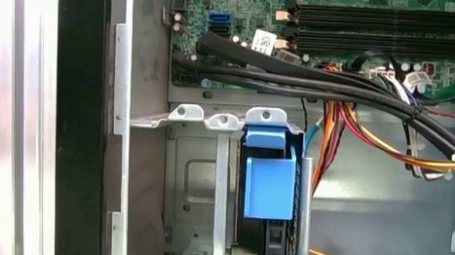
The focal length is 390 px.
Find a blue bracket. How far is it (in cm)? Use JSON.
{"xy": [270, 177], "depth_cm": 16.7}
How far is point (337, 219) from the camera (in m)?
0.327
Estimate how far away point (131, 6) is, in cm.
15.4
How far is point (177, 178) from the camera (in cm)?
32.3
